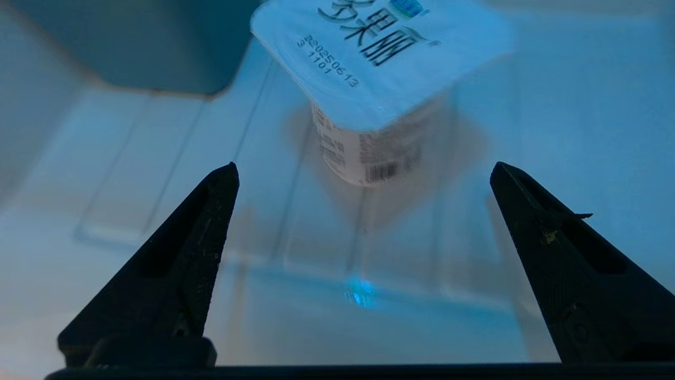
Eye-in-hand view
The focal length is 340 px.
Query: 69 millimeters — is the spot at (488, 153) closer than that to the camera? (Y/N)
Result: N.
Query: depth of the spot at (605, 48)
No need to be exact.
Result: 18 centimeters.
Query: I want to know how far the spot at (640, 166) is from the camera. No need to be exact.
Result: 15 centimeters.
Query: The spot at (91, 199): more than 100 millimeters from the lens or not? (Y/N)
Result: Y.
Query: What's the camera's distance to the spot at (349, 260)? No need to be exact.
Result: 15 centimeters.
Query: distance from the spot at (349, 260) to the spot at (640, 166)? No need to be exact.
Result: 14 centimeters.
